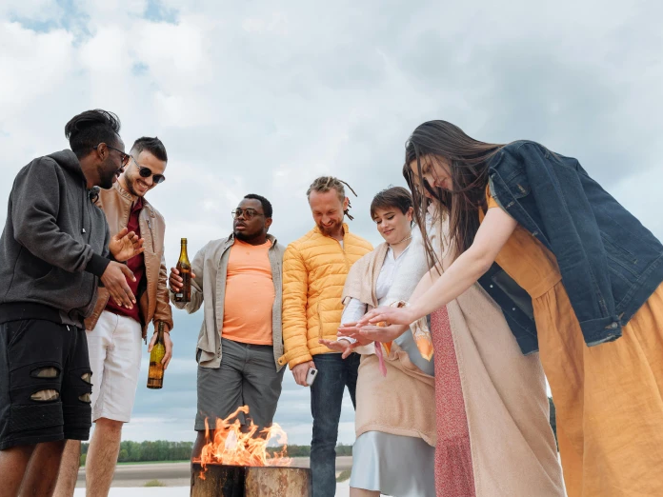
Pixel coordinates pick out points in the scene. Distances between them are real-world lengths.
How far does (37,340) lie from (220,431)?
65.0 inches

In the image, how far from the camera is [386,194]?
370cm

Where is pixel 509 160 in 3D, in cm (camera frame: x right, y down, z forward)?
(64, -32, 216)

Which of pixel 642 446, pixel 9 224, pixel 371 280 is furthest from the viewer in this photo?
pixel 371 280

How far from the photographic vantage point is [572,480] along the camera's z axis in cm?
219

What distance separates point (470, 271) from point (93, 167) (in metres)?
2.19

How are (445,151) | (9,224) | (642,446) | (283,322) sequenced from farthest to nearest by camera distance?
(283,322) > (9,224) > (445,151) > (642,446)

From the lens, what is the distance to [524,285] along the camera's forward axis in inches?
89.0

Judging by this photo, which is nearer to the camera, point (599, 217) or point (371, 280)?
point (599, 217)

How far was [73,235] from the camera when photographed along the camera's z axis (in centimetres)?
301

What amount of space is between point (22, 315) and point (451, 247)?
75.0 inches

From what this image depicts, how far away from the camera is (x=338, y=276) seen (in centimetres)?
420

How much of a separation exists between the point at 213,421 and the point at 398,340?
1801 mm

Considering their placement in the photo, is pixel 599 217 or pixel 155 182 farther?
pixel 155 182

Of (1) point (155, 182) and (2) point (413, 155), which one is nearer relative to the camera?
(2) point (413, 155)

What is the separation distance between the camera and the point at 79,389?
2883 millimetres

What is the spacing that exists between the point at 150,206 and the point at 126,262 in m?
0.55

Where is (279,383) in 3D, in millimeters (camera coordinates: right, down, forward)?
(-381, 990, 4471)

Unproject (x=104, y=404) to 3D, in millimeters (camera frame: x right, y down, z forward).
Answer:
(-1382, 948, 3720)

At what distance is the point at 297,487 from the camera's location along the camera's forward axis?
3.12m

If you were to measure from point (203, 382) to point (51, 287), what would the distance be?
5.93 feet

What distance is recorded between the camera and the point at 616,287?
1.97m

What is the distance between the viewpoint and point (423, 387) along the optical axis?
3038mm
